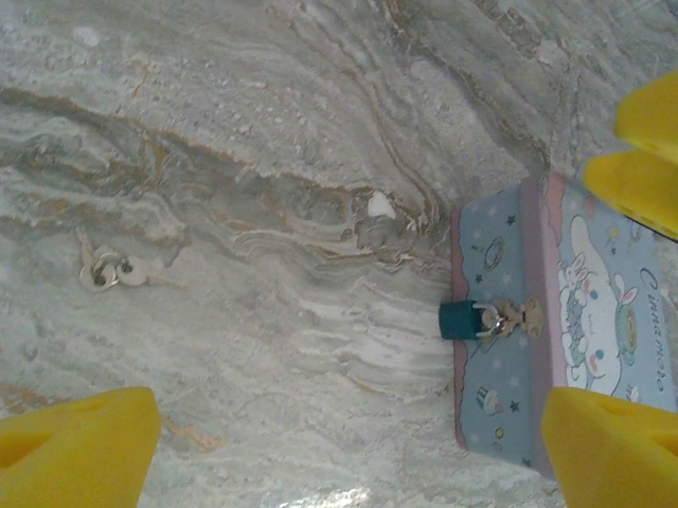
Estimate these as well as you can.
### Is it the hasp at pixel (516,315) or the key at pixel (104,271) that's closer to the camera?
I'd say the key.

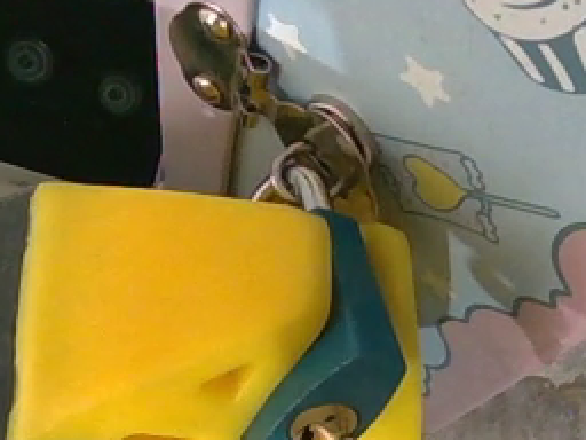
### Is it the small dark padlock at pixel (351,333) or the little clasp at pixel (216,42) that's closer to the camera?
I'd say the small dark padlock.

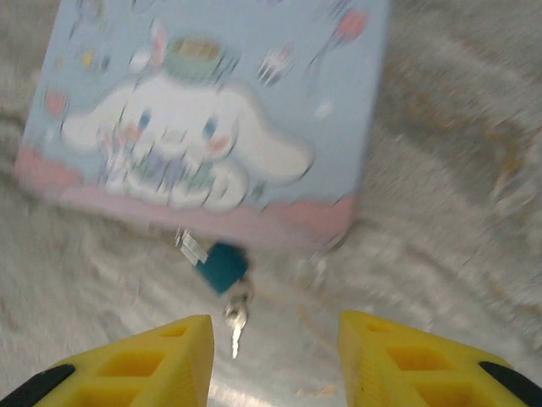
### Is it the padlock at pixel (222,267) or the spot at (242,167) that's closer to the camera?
I'd say the spot at (242,167).

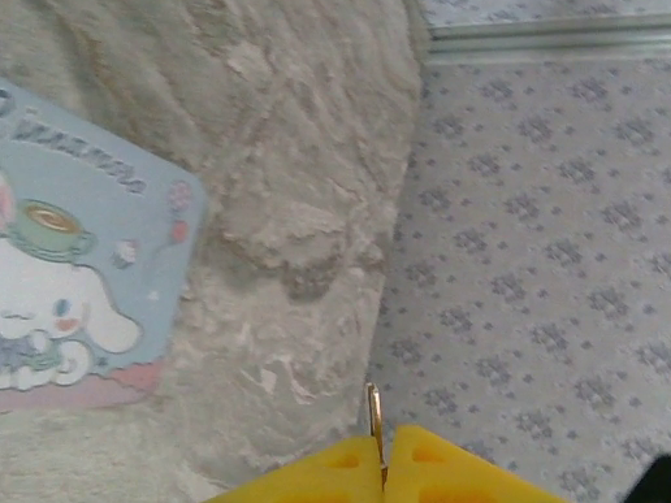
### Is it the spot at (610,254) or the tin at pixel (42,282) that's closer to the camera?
I'd say the tin at pixel (42,282).

